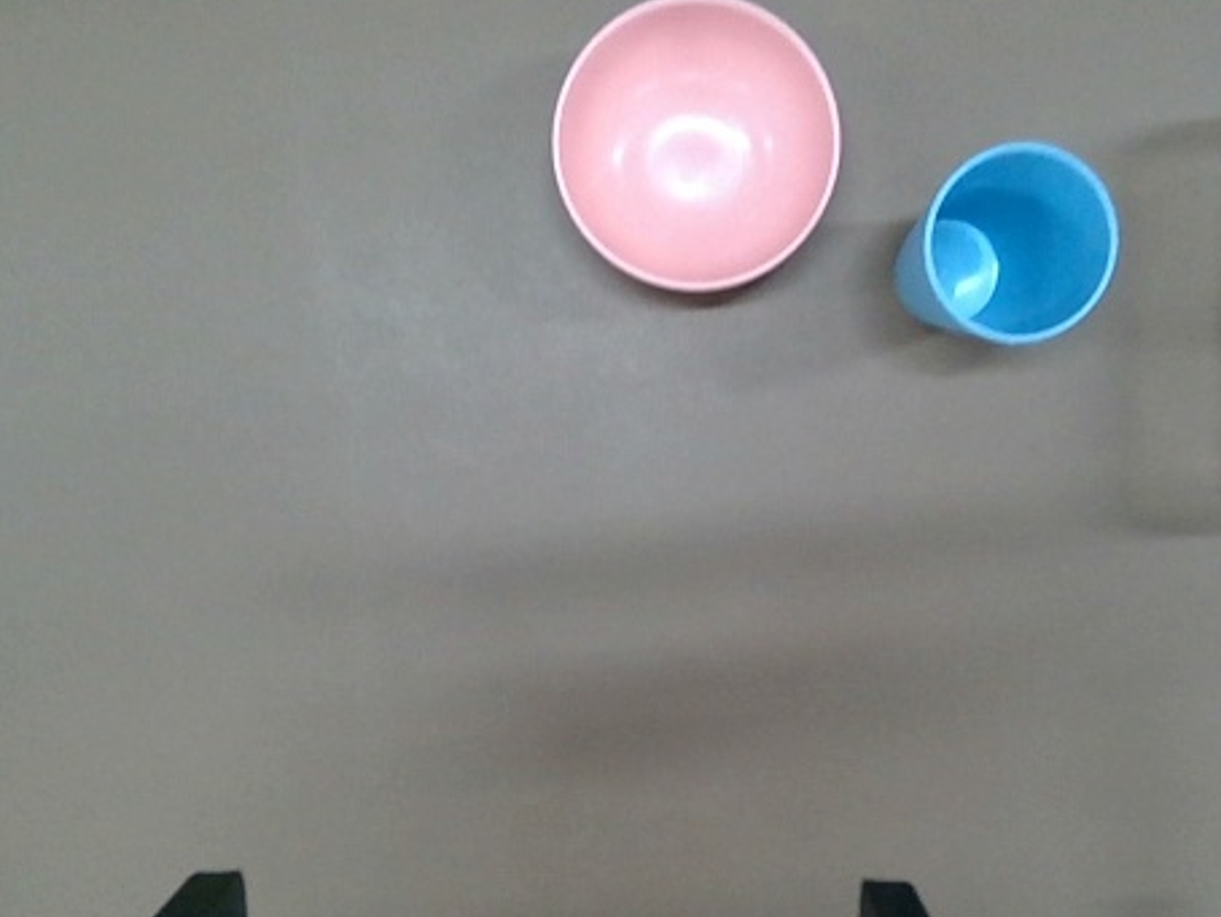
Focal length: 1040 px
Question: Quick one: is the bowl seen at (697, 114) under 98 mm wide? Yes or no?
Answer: No.

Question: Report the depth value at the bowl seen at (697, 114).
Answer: The camera is 523 mm from the bowl seen at (697, 114).

